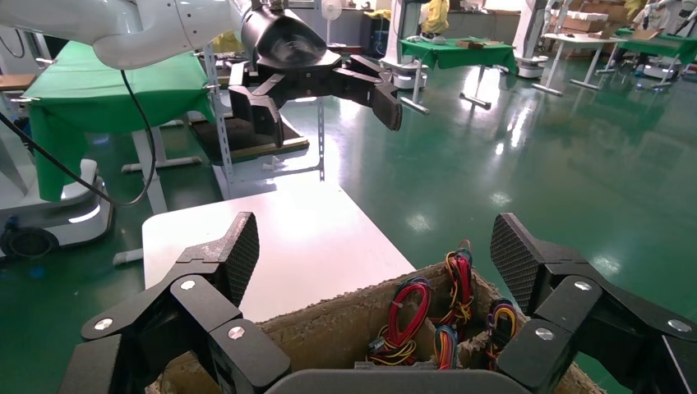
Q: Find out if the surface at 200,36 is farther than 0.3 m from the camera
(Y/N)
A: Y
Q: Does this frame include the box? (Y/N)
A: Y
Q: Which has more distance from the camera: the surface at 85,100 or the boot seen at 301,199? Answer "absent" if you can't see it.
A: absent
